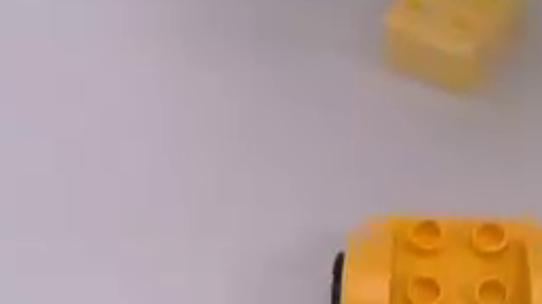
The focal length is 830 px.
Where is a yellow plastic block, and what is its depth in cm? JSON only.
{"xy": [454, 20], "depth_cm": 26.2}
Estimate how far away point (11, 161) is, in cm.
25.6
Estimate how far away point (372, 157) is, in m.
0.253
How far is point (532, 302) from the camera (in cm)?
18.5
